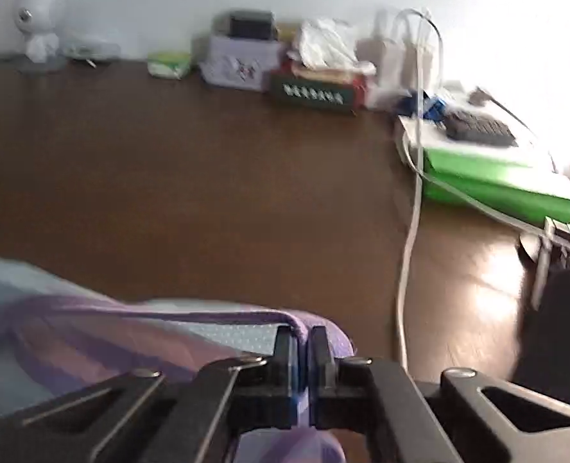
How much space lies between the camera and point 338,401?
3.65 inches

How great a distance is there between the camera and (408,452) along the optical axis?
6.1 cm

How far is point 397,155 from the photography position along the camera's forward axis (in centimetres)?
47.1

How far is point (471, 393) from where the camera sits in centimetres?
7.8

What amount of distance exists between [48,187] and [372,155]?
0.30 m

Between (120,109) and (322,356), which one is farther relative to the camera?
(120,109)

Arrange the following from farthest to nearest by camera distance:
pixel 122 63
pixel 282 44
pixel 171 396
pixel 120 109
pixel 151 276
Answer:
1. pixel 122 63
2. pixel 282 44
3. pixel 120 109
4. pixel 151 276
5. pixel 171 396

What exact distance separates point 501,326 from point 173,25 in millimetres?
604

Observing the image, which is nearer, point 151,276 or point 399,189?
point 151,276

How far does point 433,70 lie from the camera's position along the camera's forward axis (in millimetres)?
555

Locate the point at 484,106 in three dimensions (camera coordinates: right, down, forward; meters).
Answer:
(0.235, -0.147, 0.517)

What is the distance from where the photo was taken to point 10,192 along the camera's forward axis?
1.150ft

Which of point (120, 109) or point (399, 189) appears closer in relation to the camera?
point (399, 189)

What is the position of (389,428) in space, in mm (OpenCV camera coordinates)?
(16, 31, 69)

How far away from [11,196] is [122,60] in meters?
0.40

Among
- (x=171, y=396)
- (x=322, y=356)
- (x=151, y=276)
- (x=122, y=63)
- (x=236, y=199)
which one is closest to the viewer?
(x=171, y=396)

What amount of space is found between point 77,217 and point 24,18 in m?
0.44

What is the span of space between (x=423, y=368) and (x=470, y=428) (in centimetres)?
18.8

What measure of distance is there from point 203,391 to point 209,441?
1.8 centimetres

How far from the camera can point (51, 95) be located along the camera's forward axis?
53.5 cm

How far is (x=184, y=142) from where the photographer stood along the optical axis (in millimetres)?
447

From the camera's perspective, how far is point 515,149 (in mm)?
450

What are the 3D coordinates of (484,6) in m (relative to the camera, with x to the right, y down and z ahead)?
(0.262, -0.298, 0.544)
